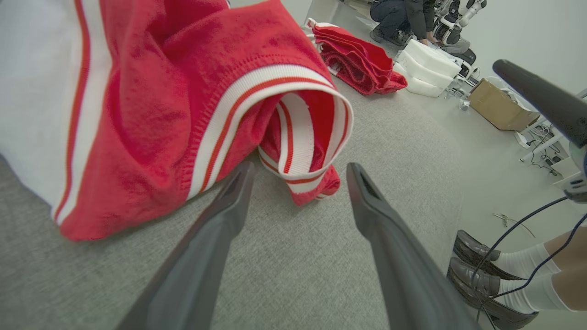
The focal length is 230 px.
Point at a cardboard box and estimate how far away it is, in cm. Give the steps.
Pixel: (497, 103)
Endpoints: (472, 91), (527, 126)
Apparent size = sqrt((527 - 472)^2 + (126 - 91)^2) = 65 px
Actual size ≈ 59.1 cm
Distance = focal length * actual size / apparent size = 230 * 59.1 / 65 = 209.1 cm
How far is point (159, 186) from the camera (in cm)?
10.5
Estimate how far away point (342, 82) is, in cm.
35.5
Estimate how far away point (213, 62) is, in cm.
11.4
